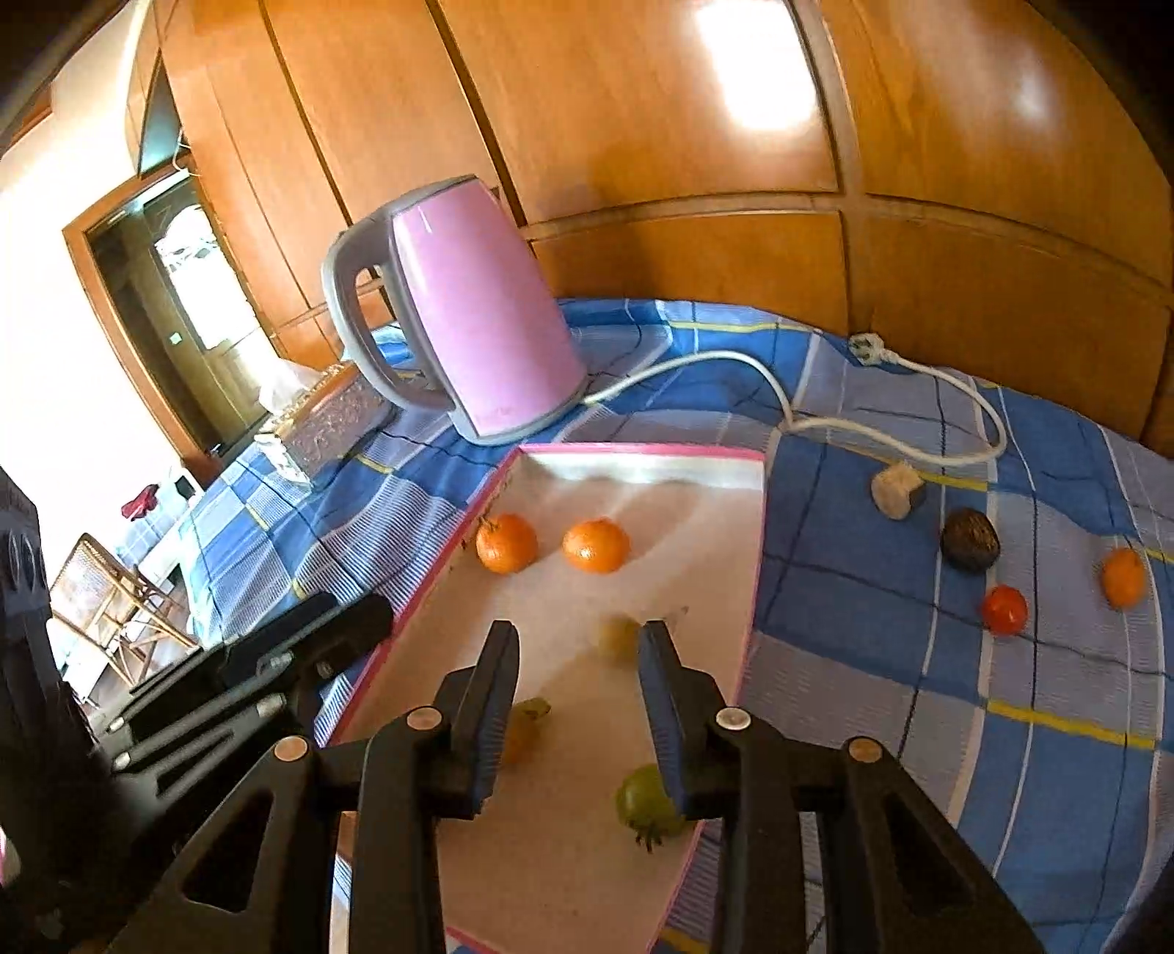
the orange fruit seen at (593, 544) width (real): 4 cm
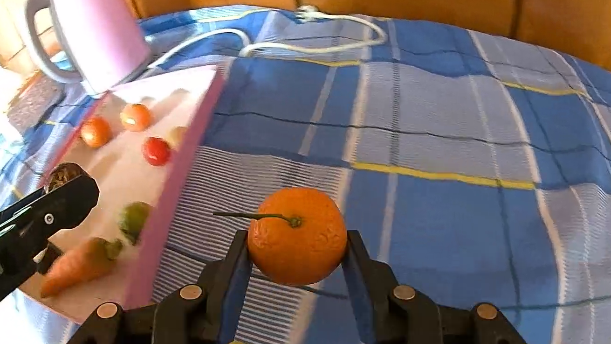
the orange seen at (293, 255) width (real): 4 cm
